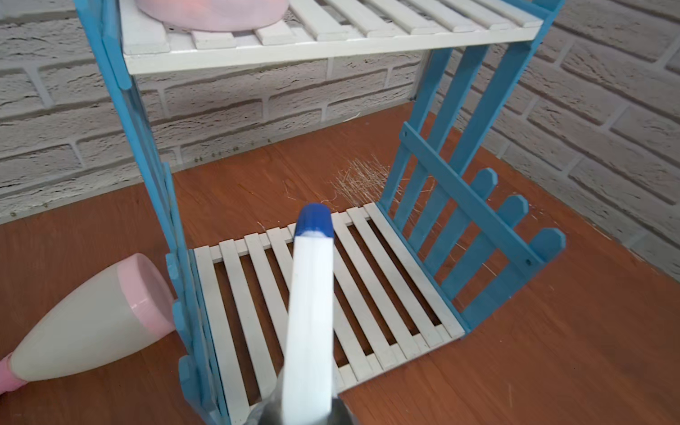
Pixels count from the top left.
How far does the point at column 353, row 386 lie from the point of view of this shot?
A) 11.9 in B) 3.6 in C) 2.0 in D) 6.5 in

A

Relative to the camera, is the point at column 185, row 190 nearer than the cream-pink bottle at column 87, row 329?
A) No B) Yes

A

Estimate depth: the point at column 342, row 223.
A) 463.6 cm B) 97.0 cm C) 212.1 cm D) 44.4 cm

D

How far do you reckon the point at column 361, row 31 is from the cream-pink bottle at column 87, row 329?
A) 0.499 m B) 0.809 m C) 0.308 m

C

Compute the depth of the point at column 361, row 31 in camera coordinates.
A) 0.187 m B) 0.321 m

A

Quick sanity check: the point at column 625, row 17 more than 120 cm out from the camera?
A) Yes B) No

B

